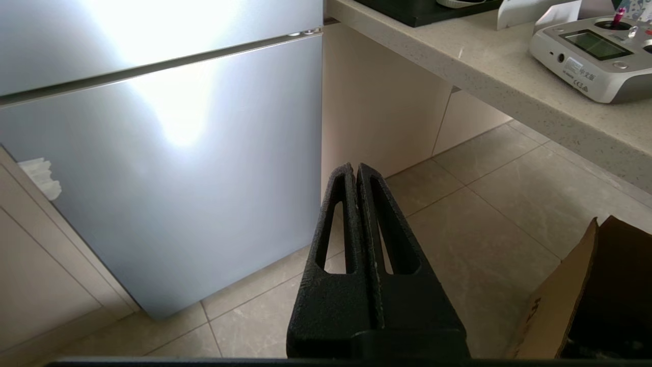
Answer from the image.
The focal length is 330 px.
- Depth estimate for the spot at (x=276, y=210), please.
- I'd say 101.9cm.
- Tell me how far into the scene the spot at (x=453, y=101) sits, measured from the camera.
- The spot at (x=453, y=101) sits about 133.6cm away.
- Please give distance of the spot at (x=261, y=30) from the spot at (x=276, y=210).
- Roughly 53.1cm in a straight line.
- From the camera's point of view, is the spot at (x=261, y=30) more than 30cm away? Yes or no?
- Yes.
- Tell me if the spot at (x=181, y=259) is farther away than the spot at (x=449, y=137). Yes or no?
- No.
